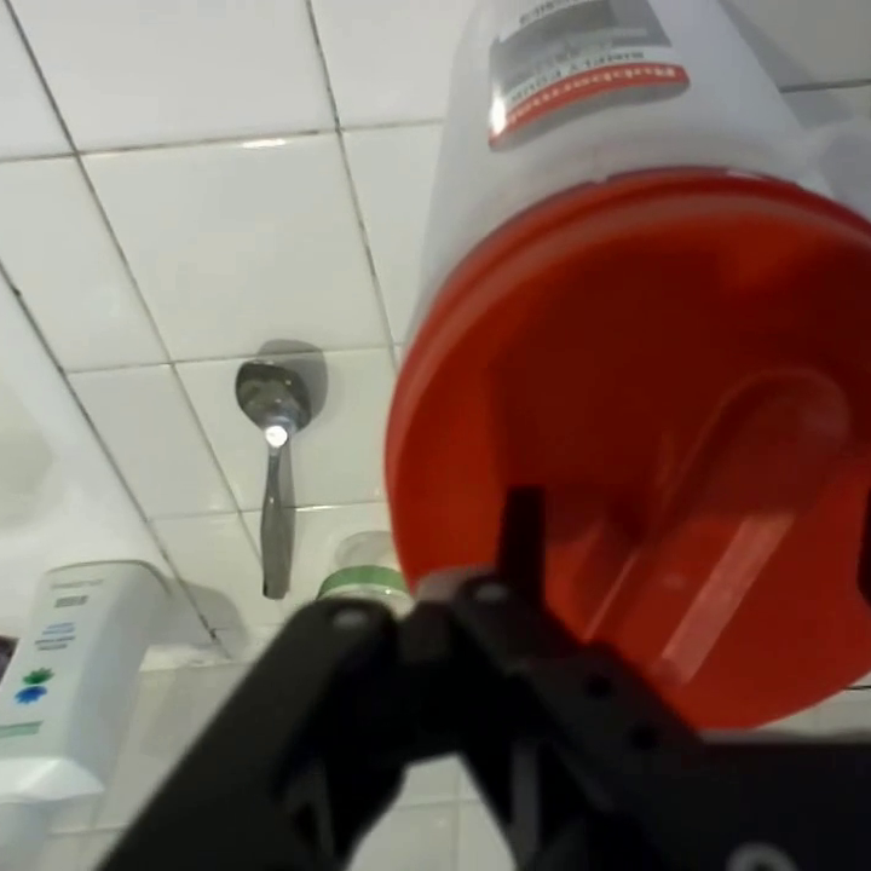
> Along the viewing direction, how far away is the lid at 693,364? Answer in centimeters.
Maybe 15.2 centimeters.
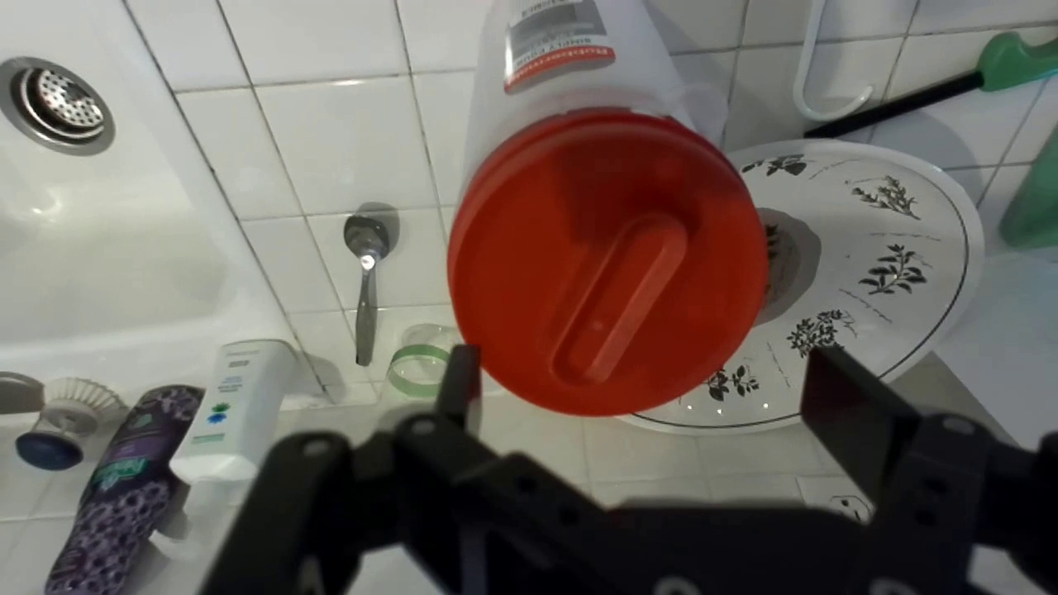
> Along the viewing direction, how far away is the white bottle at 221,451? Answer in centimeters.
Maybe 51.1 centimeters.
